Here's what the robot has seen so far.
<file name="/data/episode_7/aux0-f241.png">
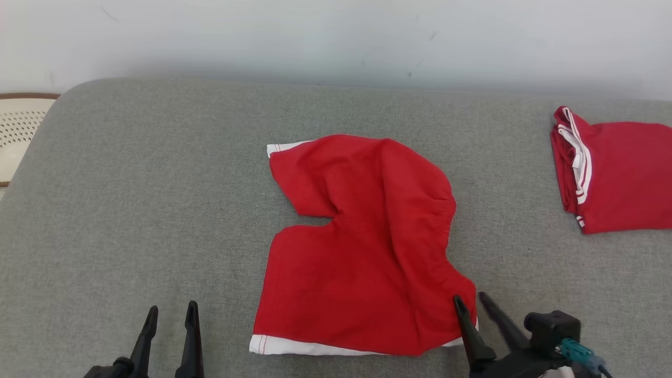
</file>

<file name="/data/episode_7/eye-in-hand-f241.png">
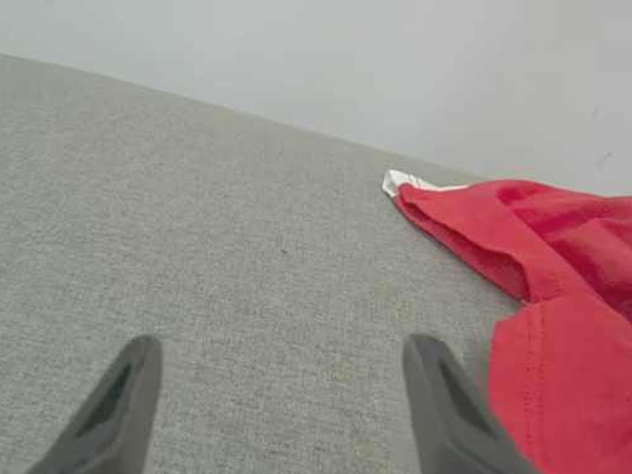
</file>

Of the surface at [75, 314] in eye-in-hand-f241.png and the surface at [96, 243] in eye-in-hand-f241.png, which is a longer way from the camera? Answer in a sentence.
Between the surface at [75, 314] in eye-in-hand-f241.png and the surface at [96, 243] in eye-in-hand-f241.png, the object deeper in the scene is the surface at [96, 243] in eye-in-hand-f241.png.
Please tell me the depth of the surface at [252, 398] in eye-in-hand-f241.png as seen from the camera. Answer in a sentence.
The image puts the surface at [252, 398] in eye-in-hand-f241.png at a depth of 7.6 inches.
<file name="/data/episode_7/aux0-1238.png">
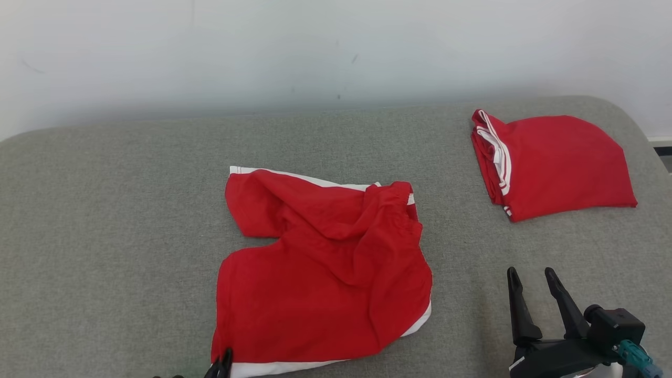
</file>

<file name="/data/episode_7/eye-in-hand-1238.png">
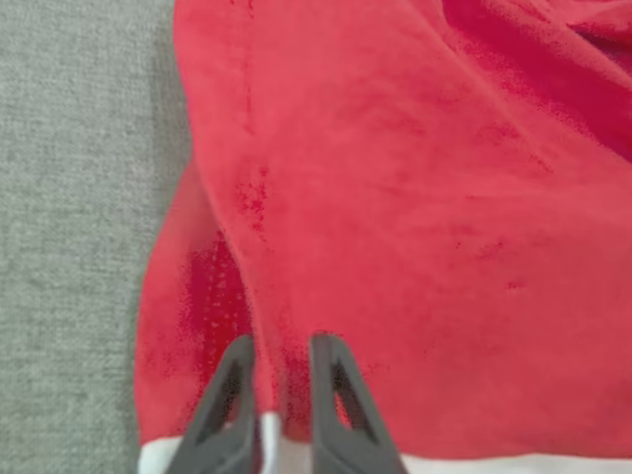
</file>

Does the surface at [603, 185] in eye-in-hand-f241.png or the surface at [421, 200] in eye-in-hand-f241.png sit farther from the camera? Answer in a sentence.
Looking at the surface at [603, 185] in eye-in-hand-f241.png and the surface at [421, 200] in eye-in-hand-f241.png, the one further back is the surface at [603, 185] in eye-in-hand-f241.png.
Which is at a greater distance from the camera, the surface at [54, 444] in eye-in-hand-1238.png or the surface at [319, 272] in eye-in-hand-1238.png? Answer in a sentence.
Measured from the camera, the farther of the surface at [54, 444] in eye-in-hand-1238.png and the surface at [319, 272] in eye-in-hand-1238.png is the surface at [319, 272] in eye-in-hand-1238.png.
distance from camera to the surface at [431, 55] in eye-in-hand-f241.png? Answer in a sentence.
The image puts the surface at [431, 55] in eye-in-hand-f241.png at a depth of 22.3 inches.
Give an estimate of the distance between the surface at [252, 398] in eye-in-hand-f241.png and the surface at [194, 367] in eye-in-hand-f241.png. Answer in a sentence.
In the real scene, the surface at [252, 398] in eye-in-hand-f241.png and the surface at [194, 367] in eye-in-hand-f241.png are separated by 0.9 inches, point to point.
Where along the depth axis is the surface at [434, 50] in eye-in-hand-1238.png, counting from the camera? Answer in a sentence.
Relative to the camera, the surface at [434, 50] in eye-in-hand-1238.png sits at a depth of 6.3 inches.
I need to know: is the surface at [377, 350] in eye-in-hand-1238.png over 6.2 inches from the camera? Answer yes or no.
no
